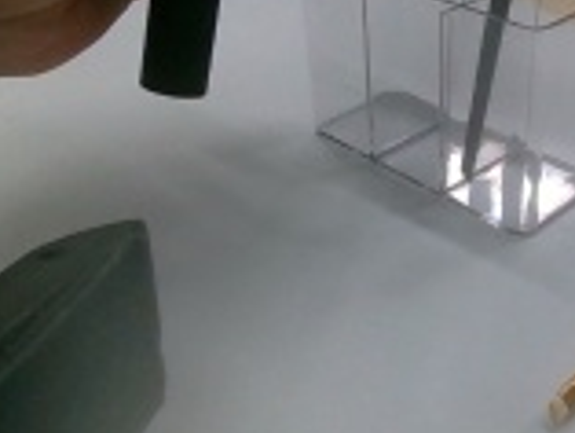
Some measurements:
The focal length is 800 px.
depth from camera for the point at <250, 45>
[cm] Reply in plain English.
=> The point at <250, 45> sits about 46.9 centimetres away.
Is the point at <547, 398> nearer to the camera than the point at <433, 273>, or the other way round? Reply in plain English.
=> I'd say the point at <547, 398>.
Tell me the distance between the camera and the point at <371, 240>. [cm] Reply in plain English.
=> Depth: 30.5 centimetres.
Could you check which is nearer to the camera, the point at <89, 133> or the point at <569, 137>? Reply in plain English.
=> That would be the point at <569, 137>.
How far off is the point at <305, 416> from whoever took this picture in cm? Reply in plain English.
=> Roughly 23.9 centimetres from the viewpoint.
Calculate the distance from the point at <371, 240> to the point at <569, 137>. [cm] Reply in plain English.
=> approx 8.5 centimetres
